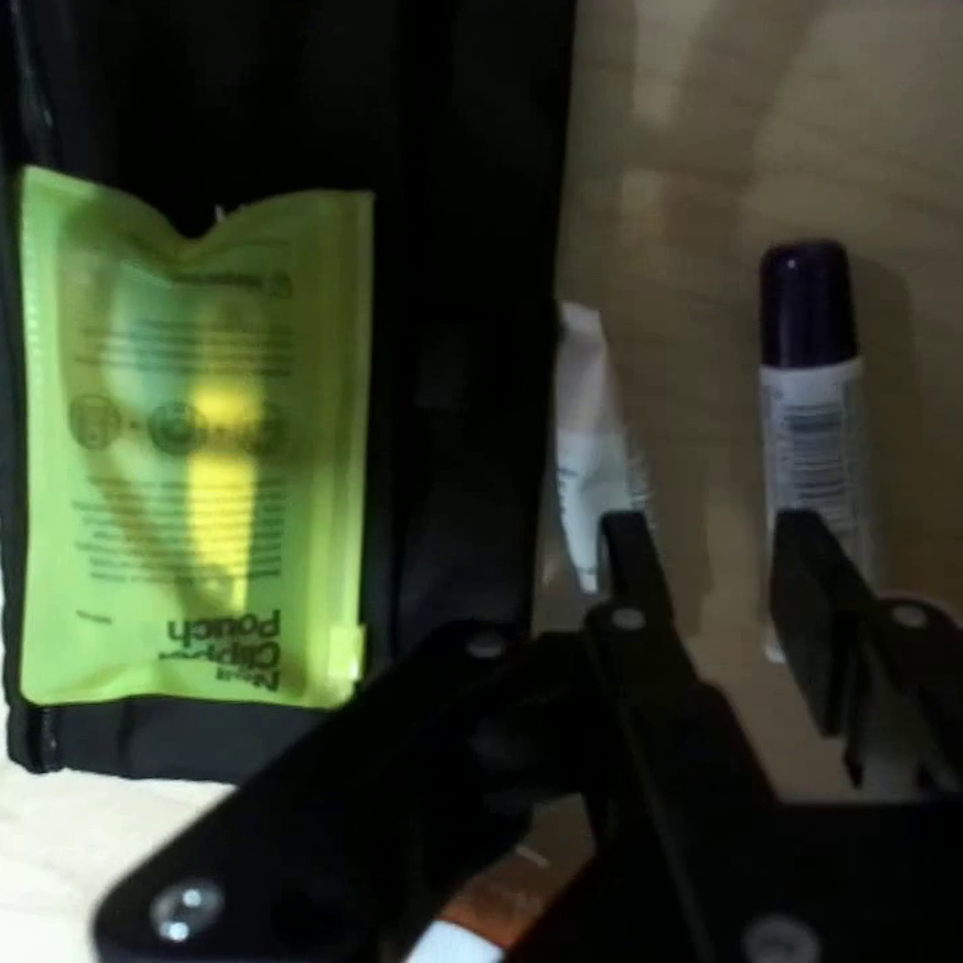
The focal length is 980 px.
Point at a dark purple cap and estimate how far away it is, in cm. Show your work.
Location: (807, 309)
Opposite edges: (802, 239), (810, 368)
Apparent size = √((810 − 802)² + (368 − 239)²) = 129 px
True size ≈ 2.3 cm
Distance = focal length × true size / apparent size = 980 × 2.3 / 129 = 17.5 cm
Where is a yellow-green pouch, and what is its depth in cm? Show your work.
Location: (197, 455)
Opposite edges: (189, 699), (194, 238)
Apparent size = √((194 − 189)² + (699 − 238)²) = 461 px
True size ≈ 8.4 cm
Distance = focal length × true size / apparent size = 980 × 8.4 / 461 = 17.9 cm
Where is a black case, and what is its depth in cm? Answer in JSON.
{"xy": [471, 373], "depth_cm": 18.6}
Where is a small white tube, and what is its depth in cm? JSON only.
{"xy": [590, 428], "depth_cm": 19.5}
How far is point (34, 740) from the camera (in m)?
0.189
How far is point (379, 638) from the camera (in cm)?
19.5
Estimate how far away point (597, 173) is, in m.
0.184
